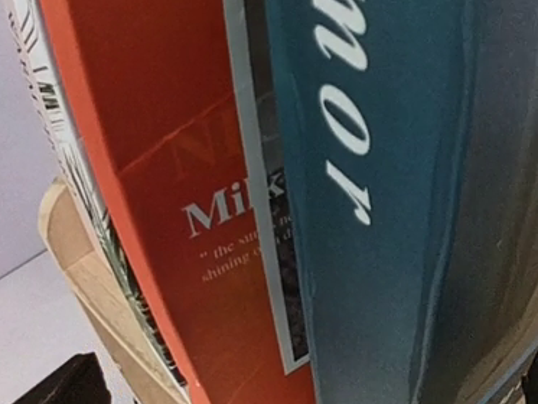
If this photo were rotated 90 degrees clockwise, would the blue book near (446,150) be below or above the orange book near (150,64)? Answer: below
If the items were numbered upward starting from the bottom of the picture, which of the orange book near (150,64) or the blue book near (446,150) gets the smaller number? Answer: the blue book
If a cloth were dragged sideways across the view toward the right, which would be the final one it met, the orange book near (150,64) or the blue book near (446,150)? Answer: the blue book
